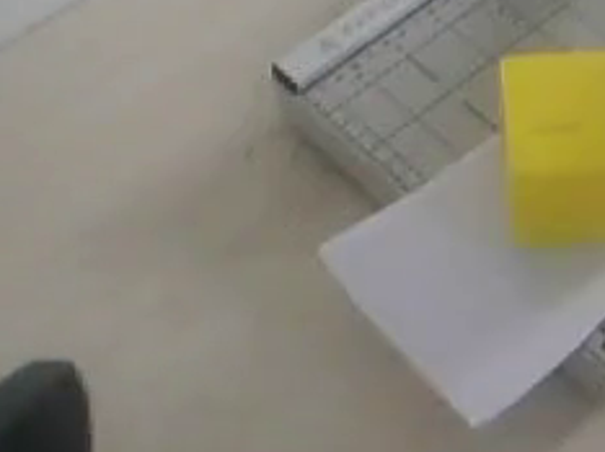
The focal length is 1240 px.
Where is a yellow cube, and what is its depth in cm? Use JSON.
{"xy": [583, 130], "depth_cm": 50.7}
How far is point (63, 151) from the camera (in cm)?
63.8
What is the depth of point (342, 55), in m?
0.61
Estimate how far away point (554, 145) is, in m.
0.50
